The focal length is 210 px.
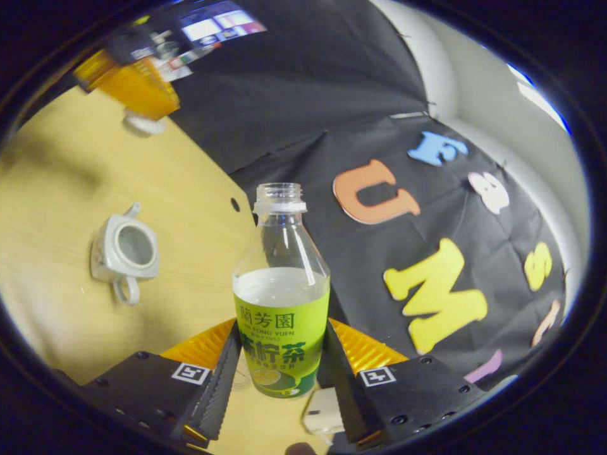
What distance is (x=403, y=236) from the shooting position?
66.4cm

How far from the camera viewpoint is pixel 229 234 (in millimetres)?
570

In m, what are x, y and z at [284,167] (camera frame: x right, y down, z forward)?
(-0.090, -0.345, 0.974)

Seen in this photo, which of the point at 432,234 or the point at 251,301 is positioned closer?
the point at 251,301

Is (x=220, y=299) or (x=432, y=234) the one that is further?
(x=432, y=234)

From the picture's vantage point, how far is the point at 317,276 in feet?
0.357

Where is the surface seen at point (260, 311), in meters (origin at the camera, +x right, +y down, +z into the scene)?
(-0.022, 0.050, 0.096)

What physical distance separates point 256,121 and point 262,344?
959 mm

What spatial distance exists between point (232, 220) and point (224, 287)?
1.033 ft

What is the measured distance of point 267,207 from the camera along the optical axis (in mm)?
112

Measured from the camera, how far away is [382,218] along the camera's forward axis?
0.719 m

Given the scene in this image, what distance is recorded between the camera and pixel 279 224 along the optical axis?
0.114 meters

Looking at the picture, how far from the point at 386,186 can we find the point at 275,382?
2.810 feet

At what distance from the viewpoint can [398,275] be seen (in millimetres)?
588

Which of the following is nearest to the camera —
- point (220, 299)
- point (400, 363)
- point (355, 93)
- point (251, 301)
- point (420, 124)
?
point (400, 363)

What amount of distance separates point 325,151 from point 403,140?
0.476 m

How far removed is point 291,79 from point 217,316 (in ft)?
3.693

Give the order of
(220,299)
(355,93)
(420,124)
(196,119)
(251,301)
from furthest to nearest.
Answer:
(420,124) > (355,93) > (196,119) > (220,299) > (251,301)

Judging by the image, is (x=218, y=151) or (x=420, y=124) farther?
(x=420, y=124)

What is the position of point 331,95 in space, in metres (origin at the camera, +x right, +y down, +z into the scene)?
(0.160, -0.767, 0.821)

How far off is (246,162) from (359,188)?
581 mm

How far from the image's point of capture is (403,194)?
76.3 cm

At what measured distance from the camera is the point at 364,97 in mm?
891
